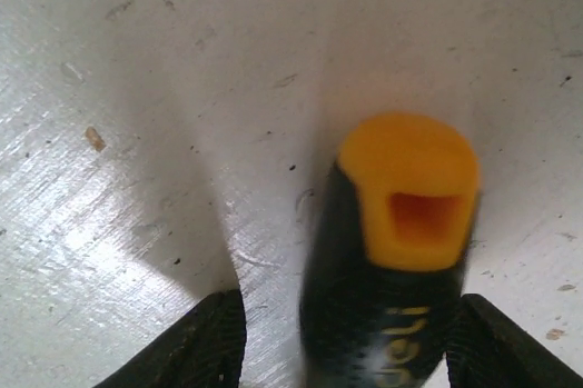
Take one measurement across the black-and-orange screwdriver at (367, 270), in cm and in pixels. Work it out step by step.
Real size ~ 2.9 cm
Edge pixels: (306, 261), (462, 285)
Size in the image = sqrt((462 - 306)**2 + (285 - 261)**2) = 158 px
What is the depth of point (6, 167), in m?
0.07
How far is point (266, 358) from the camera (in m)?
0.10
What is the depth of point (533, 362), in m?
0.06
